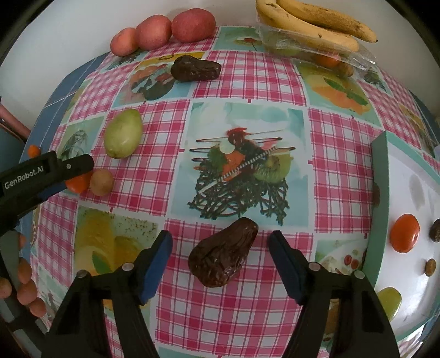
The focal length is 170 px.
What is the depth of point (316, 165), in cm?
13.3
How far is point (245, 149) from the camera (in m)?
0.144
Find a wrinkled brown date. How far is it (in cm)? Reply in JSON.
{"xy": [221, 252], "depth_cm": 10.0}
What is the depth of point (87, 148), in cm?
16.9
